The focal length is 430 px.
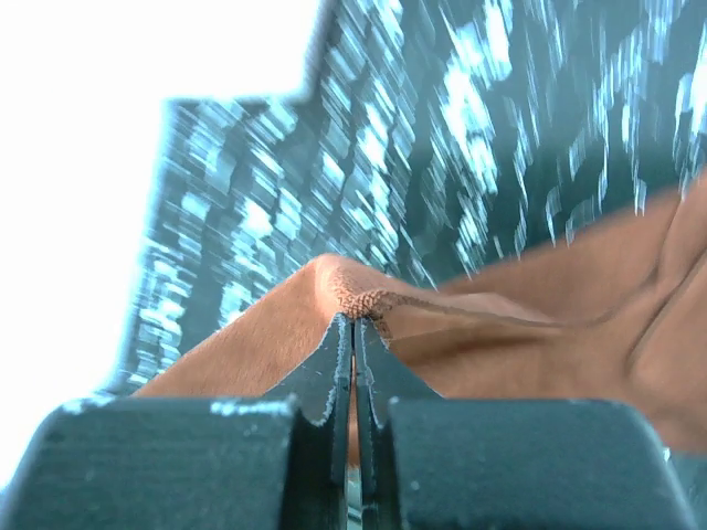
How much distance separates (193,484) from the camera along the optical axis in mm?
31

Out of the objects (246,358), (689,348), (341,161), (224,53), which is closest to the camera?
(246,358)

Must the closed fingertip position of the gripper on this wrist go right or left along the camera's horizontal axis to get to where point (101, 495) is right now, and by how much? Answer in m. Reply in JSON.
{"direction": "left", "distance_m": 0.016}

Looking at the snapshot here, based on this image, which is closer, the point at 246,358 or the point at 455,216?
the point at 246,358

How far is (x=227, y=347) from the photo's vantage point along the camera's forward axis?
0.210 meters

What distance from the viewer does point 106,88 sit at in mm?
656

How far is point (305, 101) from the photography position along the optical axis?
1.889ft

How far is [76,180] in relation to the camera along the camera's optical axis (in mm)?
645

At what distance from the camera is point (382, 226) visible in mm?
505

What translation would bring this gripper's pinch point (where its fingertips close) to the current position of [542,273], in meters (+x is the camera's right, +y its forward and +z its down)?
(0.179, 0.263, -0.016)

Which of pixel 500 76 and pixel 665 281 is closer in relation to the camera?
pixel 665 281

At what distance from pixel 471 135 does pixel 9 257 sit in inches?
24.66

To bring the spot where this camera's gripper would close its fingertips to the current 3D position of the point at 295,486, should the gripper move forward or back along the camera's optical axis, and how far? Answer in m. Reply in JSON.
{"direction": "back", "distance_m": 0.106}

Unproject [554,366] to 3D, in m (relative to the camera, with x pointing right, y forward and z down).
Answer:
(0.173, 0.380, 0.085)

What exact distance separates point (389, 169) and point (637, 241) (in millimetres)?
264

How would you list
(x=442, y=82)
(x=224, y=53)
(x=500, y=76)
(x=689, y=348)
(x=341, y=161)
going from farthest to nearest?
(x=224, y=53)
(x=341, y=161)
(x=442, y=82)
(x=500, y=76)
(x=689, y=348)

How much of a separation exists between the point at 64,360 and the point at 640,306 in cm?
77.8

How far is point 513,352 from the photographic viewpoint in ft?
1.224

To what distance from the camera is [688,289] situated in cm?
35.3

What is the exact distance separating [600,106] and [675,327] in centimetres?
21.6

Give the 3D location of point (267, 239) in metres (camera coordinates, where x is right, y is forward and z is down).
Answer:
(-0.121, 0.581, -0.041)

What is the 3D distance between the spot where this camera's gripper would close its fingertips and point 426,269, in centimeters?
33.6

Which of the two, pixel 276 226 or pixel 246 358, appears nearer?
pixel 246 358

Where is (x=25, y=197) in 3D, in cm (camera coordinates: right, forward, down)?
(-46.1, 59.3, -10.1)

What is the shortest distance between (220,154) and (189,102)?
0.400 ft

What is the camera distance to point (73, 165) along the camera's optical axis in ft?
2.091
